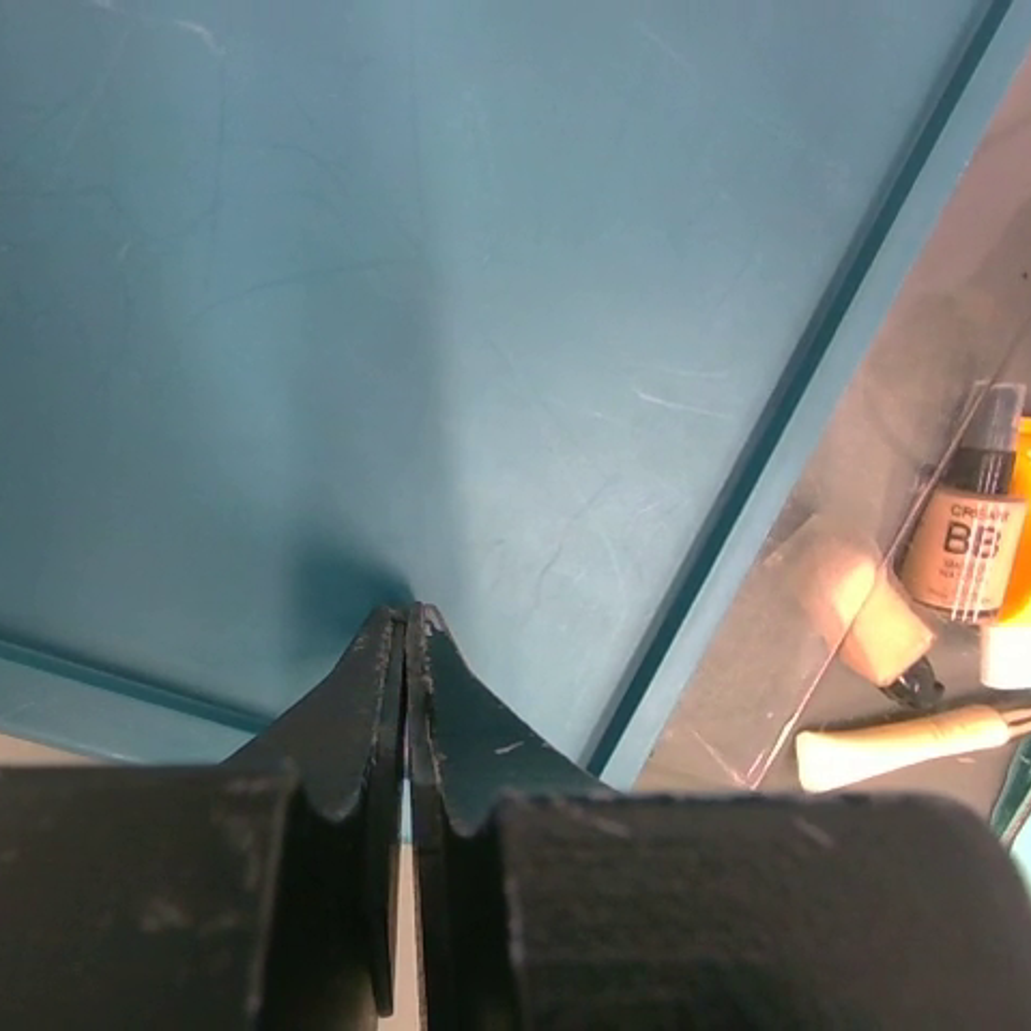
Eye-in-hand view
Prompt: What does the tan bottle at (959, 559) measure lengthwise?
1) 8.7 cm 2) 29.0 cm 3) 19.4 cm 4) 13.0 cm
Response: 1) 8.7 cm

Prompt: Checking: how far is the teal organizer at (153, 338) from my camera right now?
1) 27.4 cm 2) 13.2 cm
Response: 2) 13.2 cm

